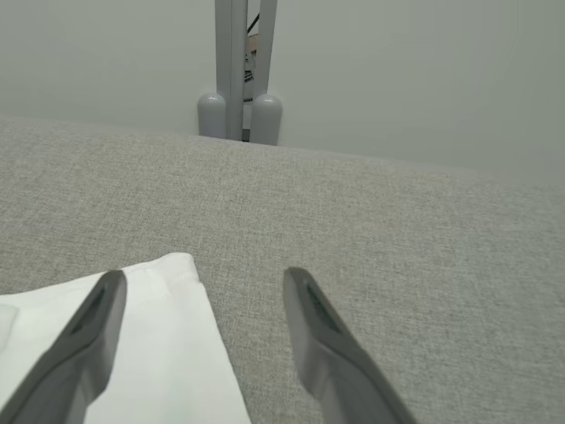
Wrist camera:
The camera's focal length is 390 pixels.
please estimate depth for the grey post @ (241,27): 41.7 centimeters
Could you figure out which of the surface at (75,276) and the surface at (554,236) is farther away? the surface at (554,236)
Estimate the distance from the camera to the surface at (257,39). 42.5 centimeters
